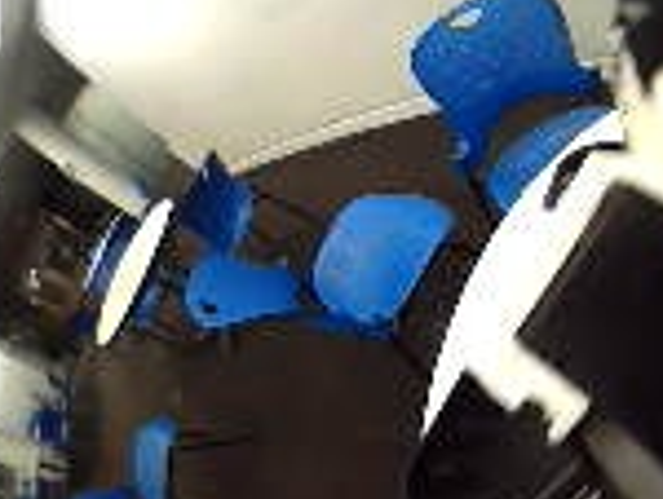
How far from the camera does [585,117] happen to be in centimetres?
68.6

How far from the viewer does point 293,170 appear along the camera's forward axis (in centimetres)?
289.2

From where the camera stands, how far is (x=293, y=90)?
7.599ft

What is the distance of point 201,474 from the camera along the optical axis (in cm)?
184.0

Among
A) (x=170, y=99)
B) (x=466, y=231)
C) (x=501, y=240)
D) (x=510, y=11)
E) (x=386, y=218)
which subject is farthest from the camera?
(x=170, y=99)

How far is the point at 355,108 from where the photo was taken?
2.232m

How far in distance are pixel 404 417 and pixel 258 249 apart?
170.8 cm

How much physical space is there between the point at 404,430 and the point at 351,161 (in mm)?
1773

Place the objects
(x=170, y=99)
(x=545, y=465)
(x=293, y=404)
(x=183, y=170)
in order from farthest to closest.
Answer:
(x=183, y=170) > (x=170, y=99) > (x=293, y=404) > (x=545, y=465)

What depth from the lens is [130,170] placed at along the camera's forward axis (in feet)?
14.698

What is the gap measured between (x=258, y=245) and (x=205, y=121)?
141.3 cm

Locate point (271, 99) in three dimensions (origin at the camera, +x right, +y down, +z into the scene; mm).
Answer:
(-495, -1136, 2472)

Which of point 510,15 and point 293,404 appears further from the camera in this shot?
point 293,404

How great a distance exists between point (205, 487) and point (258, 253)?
161.7 cm

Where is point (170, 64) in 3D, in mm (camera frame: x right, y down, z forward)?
(-1414, -1505, 2507)

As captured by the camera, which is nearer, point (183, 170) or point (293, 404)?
point (293, 404)

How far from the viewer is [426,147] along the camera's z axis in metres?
1.843

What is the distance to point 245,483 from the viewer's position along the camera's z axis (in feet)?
5.187

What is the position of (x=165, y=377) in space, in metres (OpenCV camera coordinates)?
(-1.489, 1.072, 2.731)

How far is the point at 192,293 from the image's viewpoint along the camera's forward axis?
0.823 meters

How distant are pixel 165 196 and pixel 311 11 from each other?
3708 millimetres

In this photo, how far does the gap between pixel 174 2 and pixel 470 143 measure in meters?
2.321

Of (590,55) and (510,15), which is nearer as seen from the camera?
(510,15)
